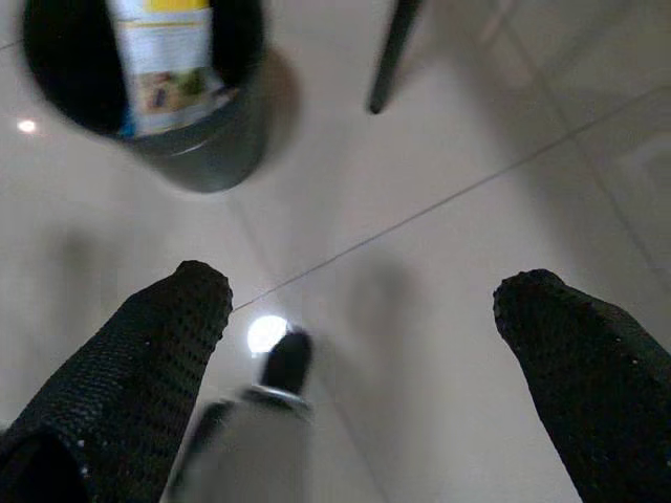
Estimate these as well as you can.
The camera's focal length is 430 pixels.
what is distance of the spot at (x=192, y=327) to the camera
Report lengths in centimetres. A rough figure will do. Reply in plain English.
The range from the camera to the spot at (x=192, y=327) is 8 cm.
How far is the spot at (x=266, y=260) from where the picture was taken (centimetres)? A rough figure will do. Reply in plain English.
The distance between the lens and the spot at (x=266, y=260) is 68 cm.
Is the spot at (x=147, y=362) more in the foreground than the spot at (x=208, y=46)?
yes
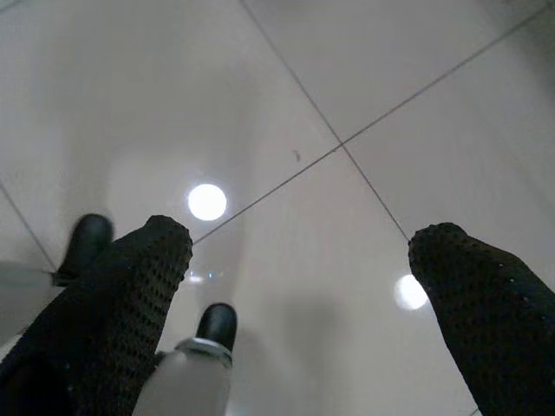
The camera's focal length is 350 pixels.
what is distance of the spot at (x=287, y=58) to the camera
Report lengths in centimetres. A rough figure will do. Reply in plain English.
The range from the camera to the spot at (x=287, y=58) is 68 cm.
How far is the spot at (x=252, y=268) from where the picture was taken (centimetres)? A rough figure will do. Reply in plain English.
The distance between the lens and the spot at (x=252, y=268) is 63 cm.
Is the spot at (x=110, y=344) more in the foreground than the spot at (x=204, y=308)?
yes
